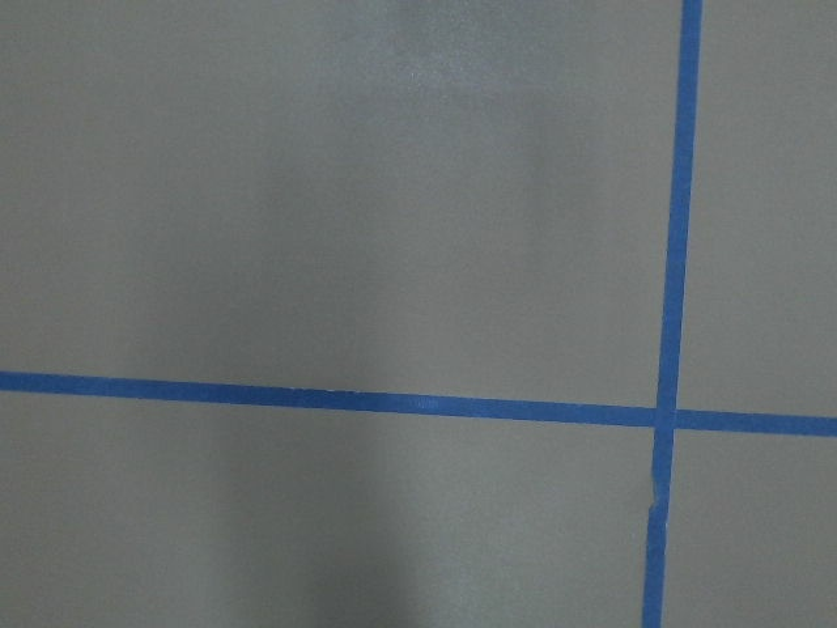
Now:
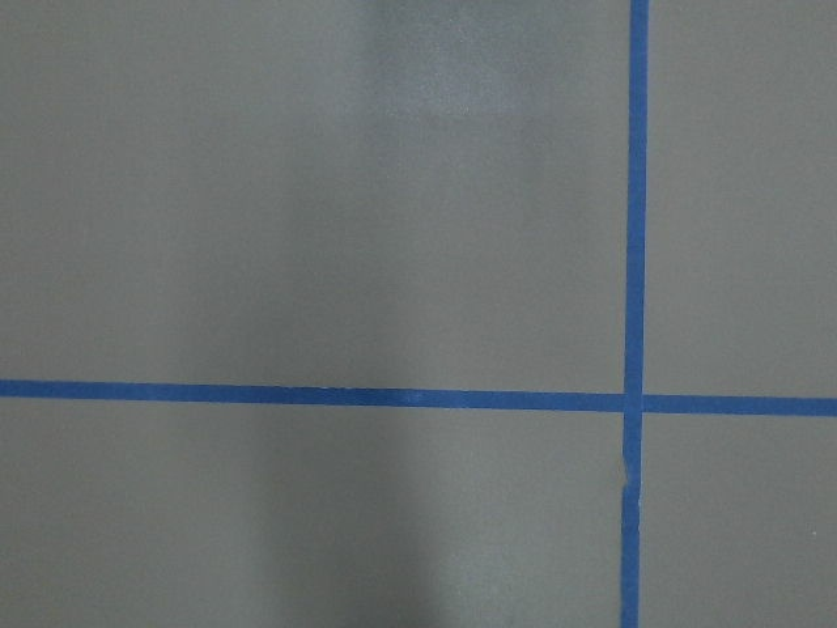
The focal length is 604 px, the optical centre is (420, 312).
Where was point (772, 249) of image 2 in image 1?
[822, 257]
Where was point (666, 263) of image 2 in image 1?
[708, 268]
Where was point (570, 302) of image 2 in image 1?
[603, 307]
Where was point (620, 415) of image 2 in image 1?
[650, 430]
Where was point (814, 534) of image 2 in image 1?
out of view
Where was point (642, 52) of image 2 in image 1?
[695, 34]
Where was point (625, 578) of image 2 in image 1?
[647, 604]
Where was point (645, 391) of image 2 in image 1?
[679, 406]
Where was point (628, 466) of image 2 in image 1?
[656, 485]
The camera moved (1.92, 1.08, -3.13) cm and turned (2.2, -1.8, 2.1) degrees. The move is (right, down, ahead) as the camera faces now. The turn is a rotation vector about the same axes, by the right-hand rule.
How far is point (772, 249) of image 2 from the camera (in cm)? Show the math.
Same point in image 1: (822, 257)
Lens distortion: small
Without the rotation = (822, 257) rotated by (-2.2, 1.8, -2.1) degrees = (847, 264)
Parallax in x = 847 - 772 = 75 px
Pixels from centre = 847 - 420 = 427 px
Depth = (focal length * move right - pixels from centre * move ahead) / parallax = (604 * 1.92 - 427 * (-3.13)) / 75 = (1159.68 - (-1336.51)) / 75 = 2496.19 / 75 = 33.3 cm
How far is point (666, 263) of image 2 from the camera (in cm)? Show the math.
Same point in image 1: (708, 268)
Lens distortion: small
Without the rotation = (708, 268) rotated by (-2.2, 1.8, -2.1) degrees = (729, 280)
Parallax in x = 729 - 666 = 63 px
Pixels from centre = 729 - 420 = 309 px
Depth = (focal length * move right - pixels from centre * move ahead) / parallax = (604 * 1.92 - 309 * (-3.13)) / 63 = (1159.68 - (-967.17)) / 63 = 2126.85 / 63 = 33.8 cm
